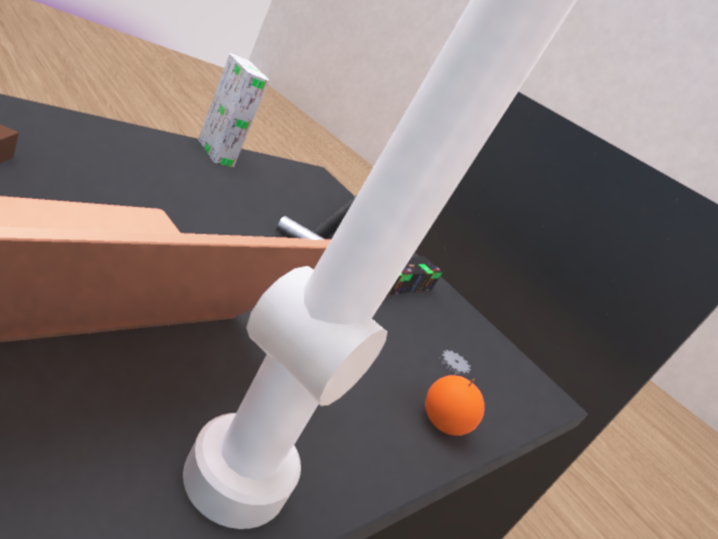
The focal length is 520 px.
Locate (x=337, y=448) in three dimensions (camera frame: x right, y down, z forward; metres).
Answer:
(-0.020, 0.166, 0.486)

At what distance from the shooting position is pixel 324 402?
1.081 feet

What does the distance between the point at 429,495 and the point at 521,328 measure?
25.23 inches

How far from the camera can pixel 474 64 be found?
26.3 cm

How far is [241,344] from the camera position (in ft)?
1.796

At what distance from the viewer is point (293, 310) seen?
32.2cm

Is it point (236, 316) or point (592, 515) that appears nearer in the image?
point (236, 316)

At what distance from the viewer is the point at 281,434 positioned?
1.163 feet

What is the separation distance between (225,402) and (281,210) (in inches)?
18.57

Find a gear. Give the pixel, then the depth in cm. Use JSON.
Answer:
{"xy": [455, 363], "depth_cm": 70.9}

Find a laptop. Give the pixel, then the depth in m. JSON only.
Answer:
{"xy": [111, 270], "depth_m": 0.340}

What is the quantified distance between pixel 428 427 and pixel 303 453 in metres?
0.171

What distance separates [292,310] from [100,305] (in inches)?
6.89

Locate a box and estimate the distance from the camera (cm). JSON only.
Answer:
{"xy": [232, 110], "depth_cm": 88.7}

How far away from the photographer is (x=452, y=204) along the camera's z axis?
1196 mm

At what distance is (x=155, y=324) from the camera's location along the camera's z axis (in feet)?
1.658

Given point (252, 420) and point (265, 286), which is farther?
point (265, 286)

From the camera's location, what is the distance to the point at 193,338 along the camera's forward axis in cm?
52.1

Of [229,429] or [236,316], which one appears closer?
[229,429]

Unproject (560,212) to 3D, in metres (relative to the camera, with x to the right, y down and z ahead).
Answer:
(0.399, -0.113, 1.019)
